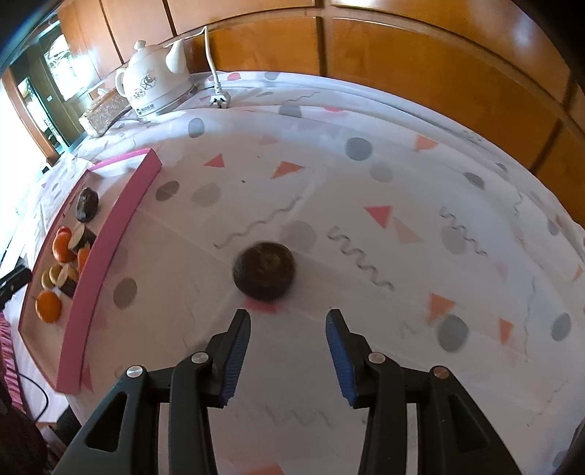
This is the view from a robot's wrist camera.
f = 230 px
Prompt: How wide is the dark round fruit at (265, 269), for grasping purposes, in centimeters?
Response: 4.3 centimeters

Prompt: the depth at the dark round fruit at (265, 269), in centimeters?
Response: 14.9 centimeters

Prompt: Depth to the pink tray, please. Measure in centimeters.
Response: 24.8 centimeters

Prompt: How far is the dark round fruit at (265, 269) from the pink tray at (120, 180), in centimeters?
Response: 27.4 centimeters

